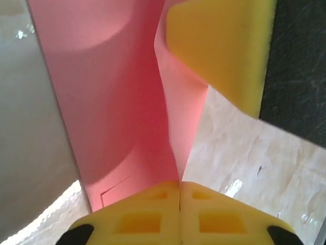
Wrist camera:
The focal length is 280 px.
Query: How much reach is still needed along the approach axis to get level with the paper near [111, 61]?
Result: 1.0 inches
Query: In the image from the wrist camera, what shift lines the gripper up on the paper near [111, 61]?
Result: 1.0 inches left, 1.5 inches up
